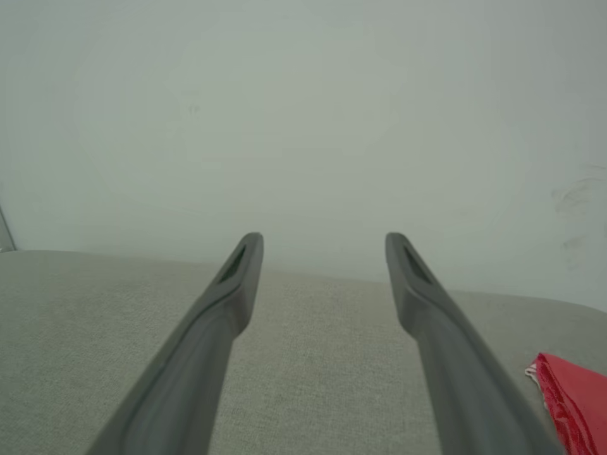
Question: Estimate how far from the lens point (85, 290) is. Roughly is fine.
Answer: 0.45 m.

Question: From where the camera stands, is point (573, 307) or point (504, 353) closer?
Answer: Point (504, 353).

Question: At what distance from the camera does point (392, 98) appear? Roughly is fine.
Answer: 0.53 m.

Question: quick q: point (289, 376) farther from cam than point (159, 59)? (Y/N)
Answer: N.

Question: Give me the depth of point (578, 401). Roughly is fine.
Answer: 0.22 m.

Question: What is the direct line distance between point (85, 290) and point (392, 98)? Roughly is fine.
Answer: 0.57 m.

